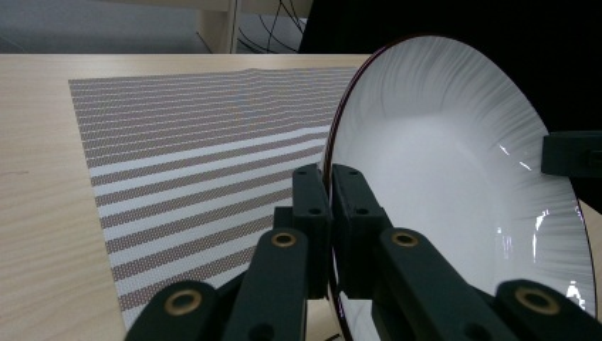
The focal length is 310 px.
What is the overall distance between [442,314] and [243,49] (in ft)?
7.01

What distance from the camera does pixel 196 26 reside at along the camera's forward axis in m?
2.06

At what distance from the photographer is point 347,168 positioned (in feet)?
0.35

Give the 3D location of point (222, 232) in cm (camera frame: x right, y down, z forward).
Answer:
(-6.4, 5.0, 25.2)

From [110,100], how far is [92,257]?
0.651 feet

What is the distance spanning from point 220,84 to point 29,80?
204 millimetres

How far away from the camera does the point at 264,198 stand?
11.39 inches

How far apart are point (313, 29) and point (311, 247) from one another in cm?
170.1

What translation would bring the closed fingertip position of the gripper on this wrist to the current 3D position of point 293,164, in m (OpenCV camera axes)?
(-0.018, -0.015, 0.222)

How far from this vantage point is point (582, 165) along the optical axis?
0.17 metres

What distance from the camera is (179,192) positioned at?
0.885 ft

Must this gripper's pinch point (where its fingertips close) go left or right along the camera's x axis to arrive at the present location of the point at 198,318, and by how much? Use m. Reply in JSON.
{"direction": "left", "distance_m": 0.027}

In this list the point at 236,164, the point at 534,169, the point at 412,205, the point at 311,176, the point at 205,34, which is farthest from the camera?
the point at 205,34

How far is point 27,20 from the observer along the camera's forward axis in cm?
164.5

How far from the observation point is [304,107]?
42.8 centimetres

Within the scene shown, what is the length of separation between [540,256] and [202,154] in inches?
11.11

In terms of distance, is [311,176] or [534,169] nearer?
[311,176]

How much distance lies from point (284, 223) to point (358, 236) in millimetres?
21

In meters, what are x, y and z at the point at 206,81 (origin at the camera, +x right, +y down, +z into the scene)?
(-0.127, -0.120, 0.415)

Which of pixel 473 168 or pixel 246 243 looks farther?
pixel 246 243

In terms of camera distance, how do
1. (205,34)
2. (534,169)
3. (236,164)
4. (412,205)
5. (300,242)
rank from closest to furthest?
(300,242), (412,205), (534,169), (236,164), (205,34)

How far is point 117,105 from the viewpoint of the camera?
334 mm

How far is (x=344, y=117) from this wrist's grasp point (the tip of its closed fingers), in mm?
46

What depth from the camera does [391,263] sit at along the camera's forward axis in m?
0.06

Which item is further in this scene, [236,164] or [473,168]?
[236,164]

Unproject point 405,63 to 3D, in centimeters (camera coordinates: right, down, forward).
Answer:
(5.6, -5.8, 16.6)

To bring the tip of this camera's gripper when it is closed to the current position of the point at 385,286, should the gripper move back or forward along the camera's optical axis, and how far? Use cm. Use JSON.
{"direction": "back", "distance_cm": 4.4}
